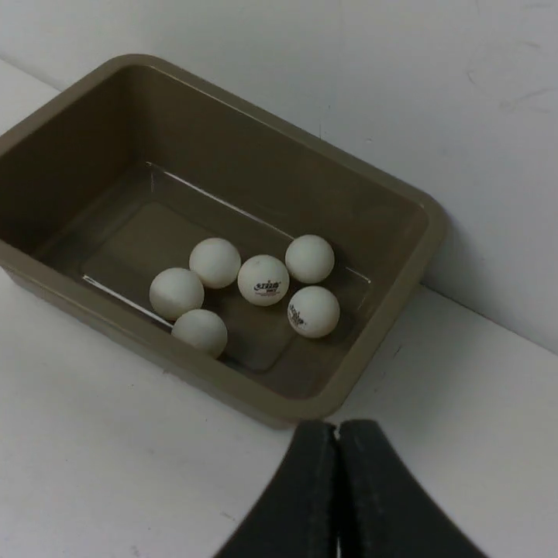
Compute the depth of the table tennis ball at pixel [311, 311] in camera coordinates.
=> Roughly 51.7 cm
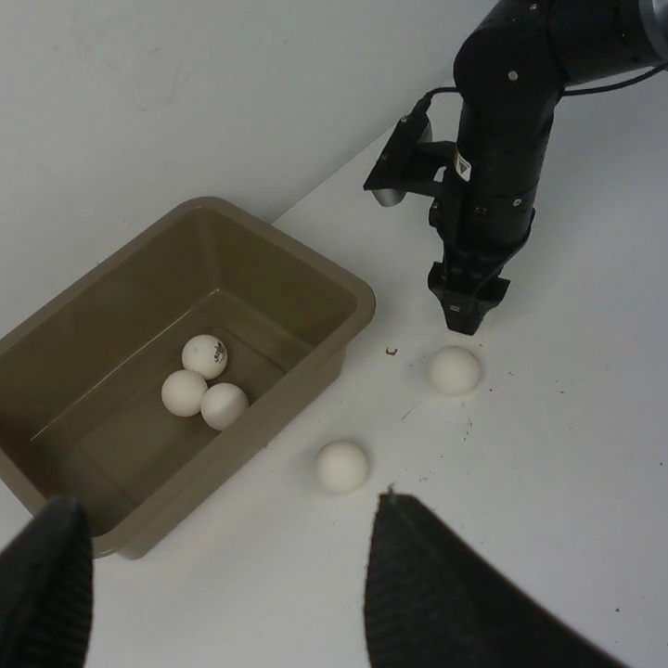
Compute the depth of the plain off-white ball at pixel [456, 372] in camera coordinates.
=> Roughly 65.5 cm
